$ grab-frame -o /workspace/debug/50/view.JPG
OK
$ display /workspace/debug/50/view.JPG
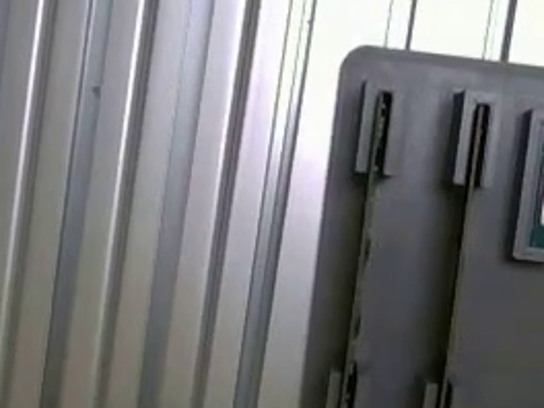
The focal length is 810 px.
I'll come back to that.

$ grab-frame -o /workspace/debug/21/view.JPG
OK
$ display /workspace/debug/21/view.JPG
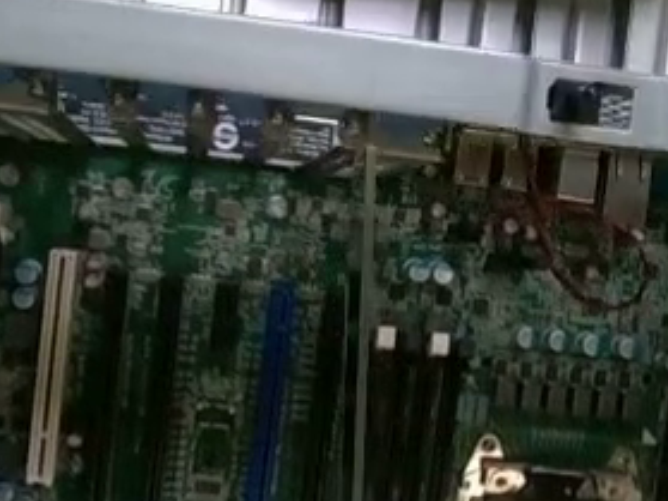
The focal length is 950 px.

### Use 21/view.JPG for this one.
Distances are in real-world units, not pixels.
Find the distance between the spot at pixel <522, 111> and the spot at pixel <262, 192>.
Approx. 6.3 in

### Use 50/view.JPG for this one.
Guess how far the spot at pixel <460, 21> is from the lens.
Approx. 12.7 in

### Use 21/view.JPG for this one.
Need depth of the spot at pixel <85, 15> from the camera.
Approx. 7.9 in

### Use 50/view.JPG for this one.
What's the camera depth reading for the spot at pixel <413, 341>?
Approx. 12.6 in

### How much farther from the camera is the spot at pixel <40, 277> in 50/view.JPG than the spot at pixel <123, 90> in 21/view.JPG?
4.2 in

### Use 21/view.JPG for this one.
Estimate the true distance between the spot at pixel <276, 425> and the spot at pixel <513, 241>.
Approx. 4.6 in

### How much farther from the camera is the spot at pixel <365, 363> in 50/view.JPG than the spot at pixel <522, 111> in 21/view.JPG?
4.1 in

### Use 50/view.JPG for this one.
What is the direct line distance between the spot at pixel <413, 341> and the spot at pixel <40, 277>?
Approx. 6.0 in

